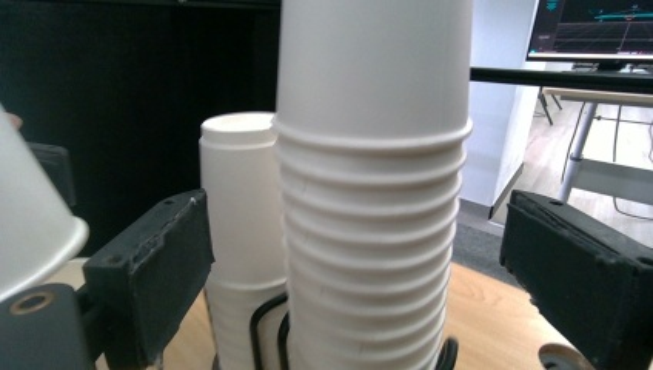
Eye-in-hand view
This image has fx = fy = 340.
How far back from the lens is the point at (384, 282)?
around 13.7 cm
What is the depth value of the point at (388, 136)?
around 11.7 cm
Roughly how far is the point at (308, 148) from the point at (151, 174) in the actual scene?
around 122.8 cm
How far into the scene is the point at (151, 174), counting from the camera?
around 118.8 cm
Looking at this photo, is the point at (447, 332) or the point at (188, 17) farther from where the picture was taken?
the point at (188, 17)
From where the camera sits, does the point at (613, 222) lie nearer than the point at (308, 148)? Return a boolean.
false
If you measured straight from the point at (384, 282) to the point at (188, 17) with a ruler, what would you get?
around 125.5 cm
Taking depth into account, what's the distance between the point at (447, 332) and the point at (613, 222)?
around 189.1 cm
